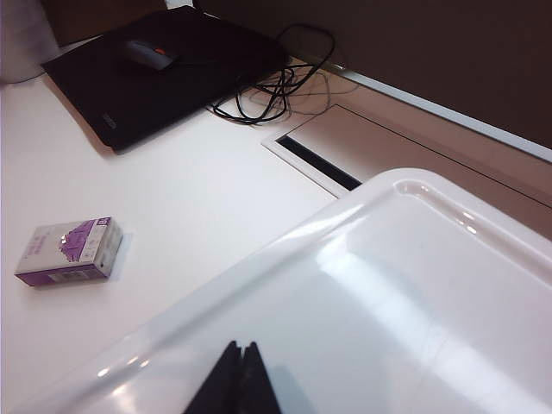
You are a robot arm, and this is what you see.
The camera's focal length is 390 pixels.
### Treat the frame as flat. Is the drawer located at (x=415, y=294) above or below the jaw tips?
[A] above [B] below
[A]

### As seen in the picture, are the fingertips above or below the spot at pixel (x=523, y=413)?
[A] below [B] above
[B]

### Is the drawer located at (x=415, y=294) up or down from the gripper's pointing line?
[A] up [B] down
[B]

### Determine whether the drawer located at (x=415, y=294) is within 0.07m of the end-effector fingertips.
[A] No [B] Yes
[A]

